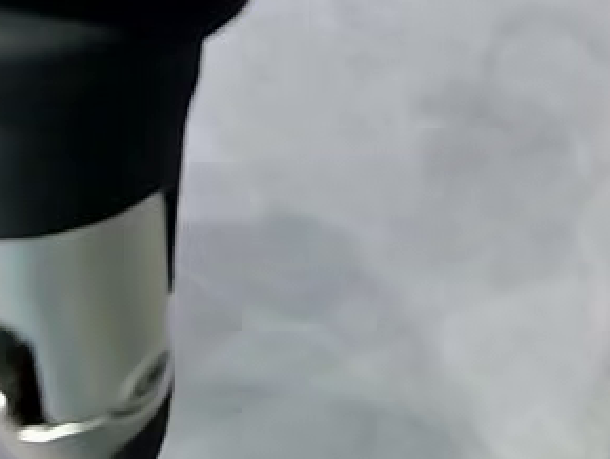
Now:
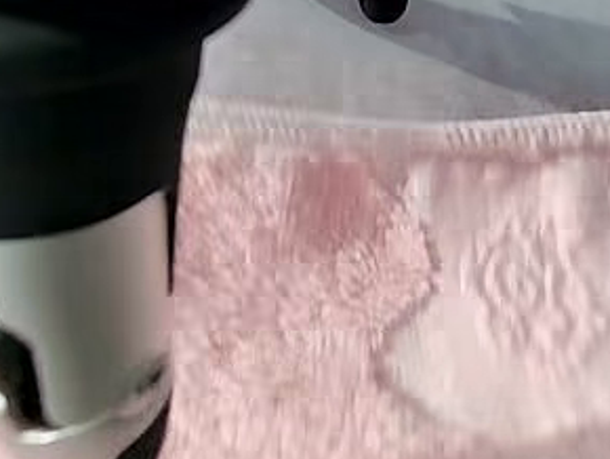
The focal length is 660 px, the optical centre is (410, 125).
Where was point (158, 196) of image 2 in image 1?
on the gripper
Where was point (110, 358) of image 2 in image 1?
on the gripper
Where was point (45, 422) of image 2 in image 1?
on the gripper
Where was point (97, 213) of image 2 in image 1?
on the gripper
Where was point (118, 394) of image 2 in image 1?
on the gripper
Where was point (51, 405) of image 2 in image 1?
on the gripper
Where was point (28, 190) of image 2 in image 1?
on the gripper
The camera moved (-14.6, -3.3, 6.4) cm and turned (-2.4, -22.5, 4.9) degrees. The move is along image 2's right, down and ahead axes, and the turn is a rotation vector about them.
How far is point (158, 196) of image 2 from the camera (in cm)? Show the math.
Match in image 1: it moves with the camera, so can't triangulate
Depth by eye ≈ 7.6 cm
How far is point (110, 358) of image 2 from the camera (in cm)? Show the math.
Match in image 1: it moves with the camera, so can't triangulate
Depth by eye ≈ 7.5 cm
